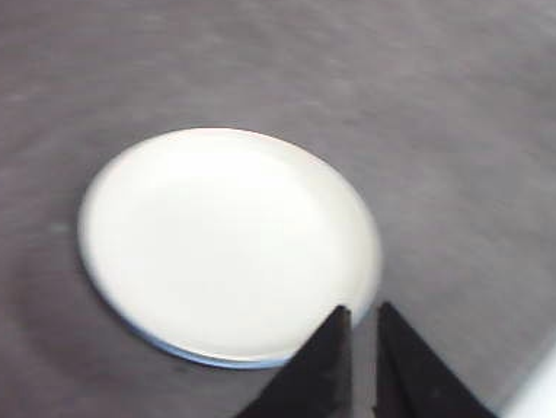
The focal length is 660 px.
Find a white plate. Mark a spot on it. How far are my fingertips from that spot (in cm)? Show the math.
Where the fingertips would meet: pixel (369, 324), depth ≈ 12.3 cm
White plate: pixel (223, 238), depth ≈ 49.7 cm
Forward = object depth - fingertip depth = 49.7 - 12.3 = 37.4 cm
Right of the fingertips ≈ -10.7 cm
Down from the fingertips ≈ 2.5 cm
Total distance = √(forward² + right² + down²) = √(37.4² + (-10.7)² + 2.5²) = 39.0 cm
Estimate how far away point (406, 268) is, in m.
0.52
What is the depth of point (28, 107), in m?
0.54
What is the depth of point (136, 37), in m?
0.62
